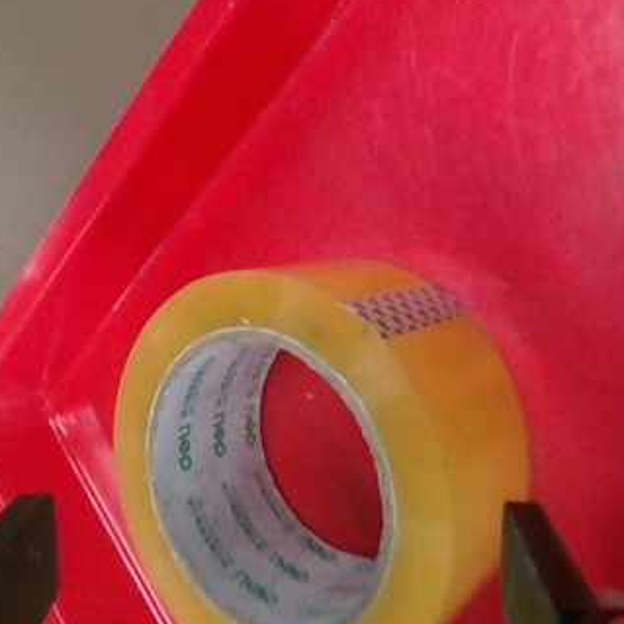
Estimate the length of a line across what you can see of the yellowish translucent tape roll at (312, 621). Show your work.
True span ≈ 12.0 cm
Opposite edges: (121, 499), (527, 465)
Apparent span = √((527 − 121)² + (499 − 465)²) = 407 px
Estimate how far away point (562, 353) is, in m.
0.201
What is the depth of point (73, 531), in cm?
29.8
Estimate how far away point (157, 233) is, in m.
0.279
